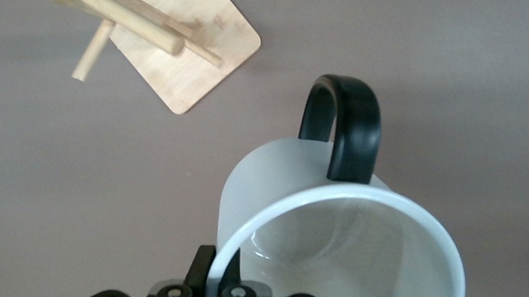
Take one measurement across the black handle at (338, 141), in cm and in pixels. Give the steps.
Real size ≈ 3.8 cm
Opposite edges: (330, 179), (352, 77)
Apparent size = √((352 − 330)² + (179 − 77)²) = 104 px
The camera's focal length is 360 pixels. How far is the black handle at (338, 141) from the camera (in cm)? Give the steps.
Depth = focal length × real size ÷ apparent size = 360 × 3.8 ÷ 104 = 13.2 cm
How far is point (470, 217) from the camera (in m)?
0.51
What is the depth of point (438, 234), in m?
0.12
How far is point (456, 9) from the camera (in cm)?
46.1
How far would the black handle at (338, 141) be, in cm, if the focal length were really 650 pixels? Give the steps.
Depth = focal length × real size ÷ apparent size = 650 × 3.8 ÷ 104 = 23.8 cm
